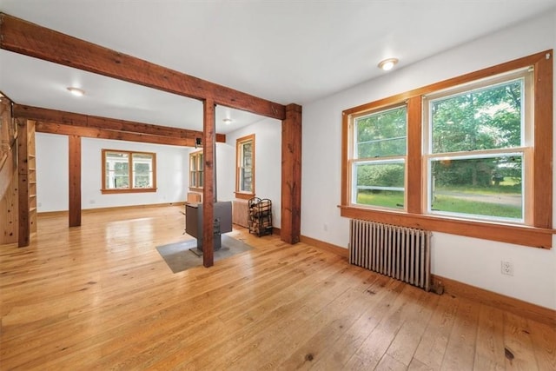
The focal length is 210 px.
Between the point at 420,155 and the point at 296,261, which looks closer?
the point at 420,155

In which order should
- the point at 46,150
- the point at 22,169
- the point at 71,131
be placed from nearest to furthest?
the point at 22,169 < the point at 71,131 < the point at 46,150

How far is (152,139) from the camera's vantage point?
5.98 metres

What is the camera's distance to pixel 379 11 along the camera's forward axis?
5.35 ft

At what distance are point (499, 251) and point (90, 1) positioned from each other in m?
4.00

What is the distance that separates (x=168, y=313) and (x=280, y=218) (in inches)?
106

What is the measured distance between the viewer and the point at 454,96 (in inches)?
87.1

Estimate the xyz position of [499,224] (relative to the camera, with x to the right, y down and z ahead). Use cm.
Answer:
(204, 36, 189)

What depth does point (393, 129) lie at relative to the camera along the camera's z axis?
8.79 feet

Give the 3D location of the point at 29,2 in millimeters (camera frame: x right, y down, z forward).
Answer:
(-1845, -1363, 1527)

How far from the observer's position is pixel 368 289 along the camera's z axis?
87.9 inches

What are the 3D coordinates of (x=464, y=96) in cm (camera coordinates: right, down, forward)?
(196, -93, 216)

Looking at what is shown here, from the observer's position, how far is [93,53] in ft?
6.53

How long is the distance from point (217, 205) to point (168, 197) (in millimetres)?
6003

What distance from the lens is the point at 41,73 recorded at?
8.34 ft

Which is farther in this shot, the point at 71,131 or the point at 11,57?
the point at 71,131

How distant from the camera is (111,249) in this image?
3383 mm

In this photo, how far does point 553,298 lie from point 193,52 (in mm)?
3916

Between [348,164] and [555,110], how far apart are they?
1.87m

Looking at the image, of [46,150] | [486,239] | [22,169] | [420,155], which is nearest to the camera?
[486,239]

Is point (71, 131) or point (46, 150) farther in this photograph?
point (46, 150)

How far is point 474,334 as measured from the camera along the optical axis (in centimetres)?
159

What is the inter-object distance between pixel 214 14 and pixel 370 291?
2986 mm
